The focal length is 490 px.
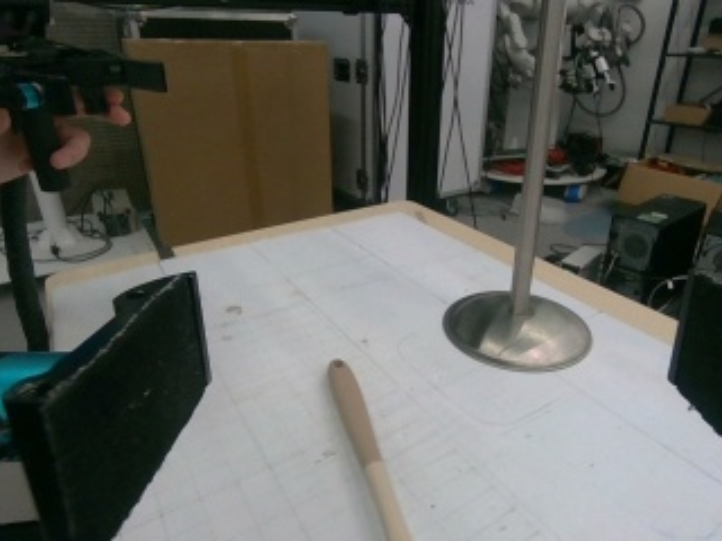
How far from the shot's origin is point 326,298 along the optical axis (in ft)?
1.844

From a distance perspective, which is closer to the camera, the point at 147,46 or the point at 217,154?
the point at 147,46

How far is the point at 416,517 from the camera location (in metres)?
0.305

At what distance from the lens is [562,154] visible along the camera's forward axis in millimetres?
3098

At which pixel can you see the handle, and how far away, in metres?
[366, 449], 0.335 metres

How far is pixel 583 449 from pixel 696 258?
1.678m

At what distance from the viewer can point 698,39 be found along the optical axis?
2.768 metres

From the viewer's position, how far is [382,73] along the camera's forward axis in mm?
1544

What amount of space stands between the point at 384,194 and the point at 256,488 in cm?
143.1

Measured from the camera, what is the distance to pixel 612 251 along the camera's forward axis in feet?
5.550

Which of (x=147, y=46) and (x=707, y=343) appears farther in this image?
(x=147, y=46)

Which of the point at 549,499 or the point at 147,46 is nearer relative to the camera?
the point at 549,499

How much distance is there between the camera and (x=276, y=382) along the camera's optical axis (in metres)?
0.429

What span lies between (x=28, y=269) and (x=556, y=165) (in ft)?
10.160

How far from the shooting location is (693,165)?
8.518 ft

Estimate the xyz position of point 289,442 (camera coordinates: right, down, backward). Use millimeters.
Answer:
(-52, 127, -364)

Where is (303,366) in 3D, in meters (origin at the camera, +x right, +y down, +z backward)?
(-0.051, 0.087, -0.448)

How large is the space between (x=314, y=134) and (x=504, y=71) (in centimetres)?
152.4
